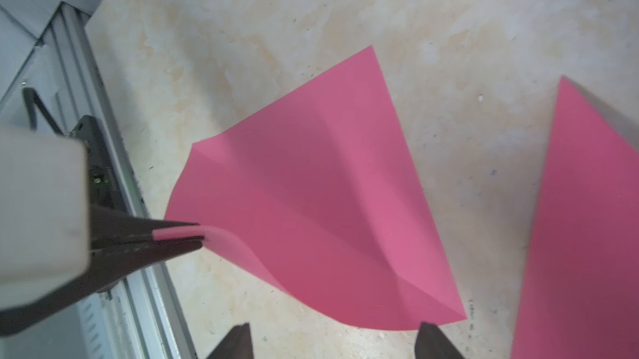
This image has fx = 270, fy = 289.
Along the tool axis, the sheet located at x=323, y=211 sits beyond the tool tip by 0.11 metres.
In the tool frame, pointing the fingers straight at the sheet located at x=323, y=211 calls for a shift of 0.01 metres to the left and 0.03 metres down.
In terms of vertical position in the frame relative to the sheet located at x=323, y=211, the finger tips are further down.
